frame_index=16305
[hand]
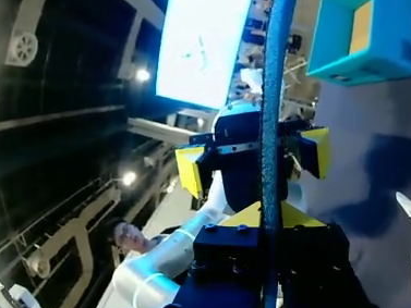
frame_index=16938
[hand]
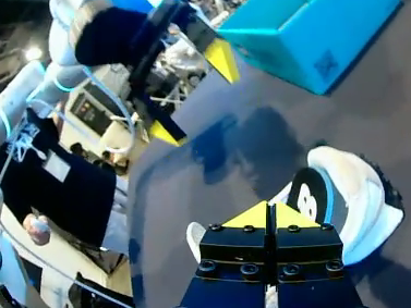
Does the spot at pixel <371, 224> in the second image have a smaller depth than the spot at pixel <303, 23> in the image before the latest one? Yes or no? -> Yes
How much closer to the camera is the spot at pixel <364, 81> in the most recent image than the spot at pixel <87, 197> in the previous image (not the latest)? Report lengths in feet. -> 17 ft
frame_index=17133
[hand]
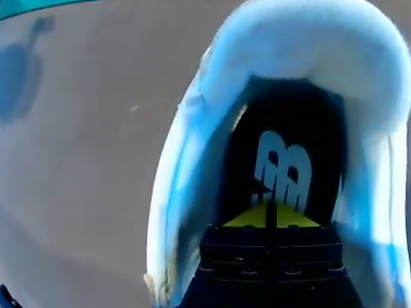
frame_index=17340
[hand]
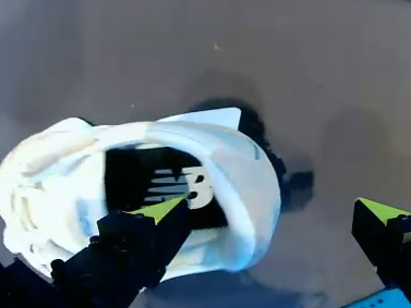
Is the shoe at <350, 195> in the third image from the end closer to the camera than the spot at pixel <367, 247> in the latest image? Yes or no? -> No
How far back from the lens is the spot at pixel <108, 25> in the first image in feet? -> 15 ft
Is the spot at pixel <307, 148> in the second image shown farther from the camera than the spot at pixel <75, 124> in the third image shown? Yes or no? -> Yes
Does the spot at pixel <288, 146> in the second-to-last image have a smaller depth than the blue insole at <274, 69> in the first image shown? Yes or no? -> No
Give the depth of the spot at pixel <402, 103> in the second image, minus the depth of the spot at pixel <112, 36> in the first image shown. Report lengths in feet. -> -15 ft
